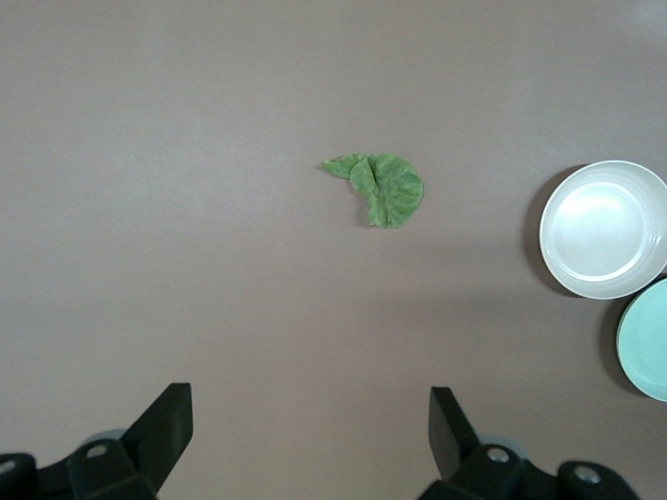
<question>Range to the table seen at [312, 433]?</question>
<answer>63.4 cm</answer>
